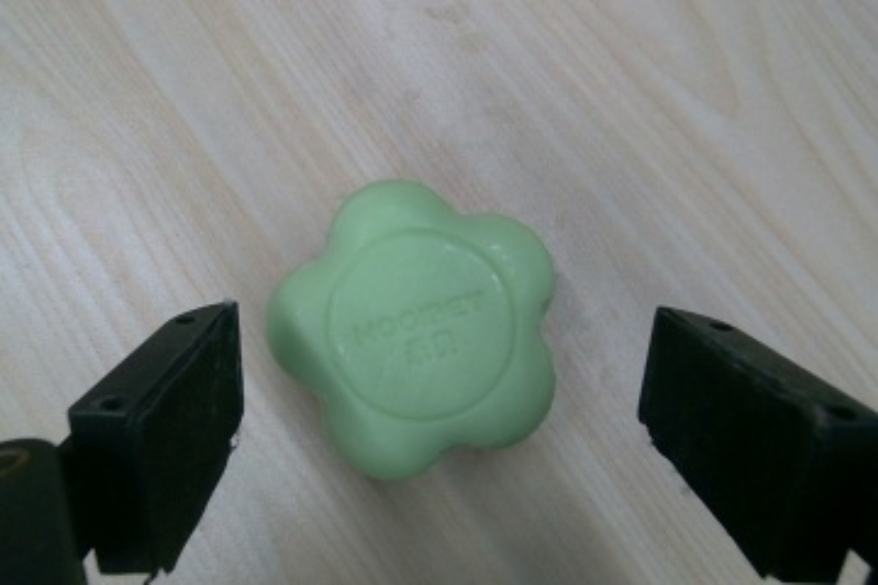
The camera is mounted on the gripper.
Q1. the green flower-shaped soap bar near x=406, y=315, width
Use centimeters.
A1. About 5.7 cm.

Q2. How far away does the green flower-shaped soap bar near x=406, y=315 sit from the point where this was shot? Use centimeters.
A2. About 10.8 cm.

